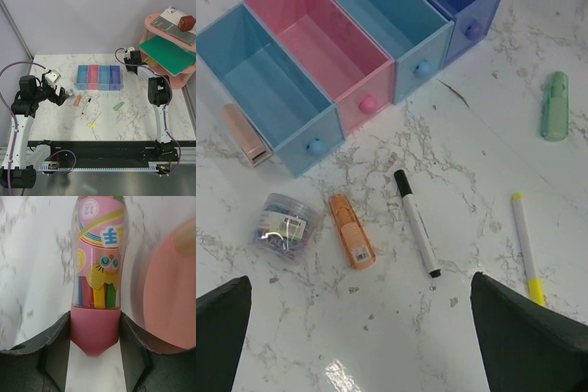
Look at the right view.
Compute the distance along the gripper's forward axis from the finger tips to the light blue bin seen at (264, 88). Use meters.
0.348 meters.

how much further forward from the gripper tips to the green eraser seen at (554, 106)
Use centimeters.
30.3 centimeters.

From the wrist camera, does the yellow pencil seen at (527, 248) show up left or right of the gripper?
Right.

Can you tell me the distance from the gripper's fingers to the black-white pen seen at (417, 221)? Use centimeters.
26.5 centimeters.

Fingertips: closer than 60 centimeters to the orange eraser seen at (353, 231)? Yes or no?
Yes.

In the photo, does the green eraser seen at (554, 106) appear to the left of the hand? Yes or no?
No.

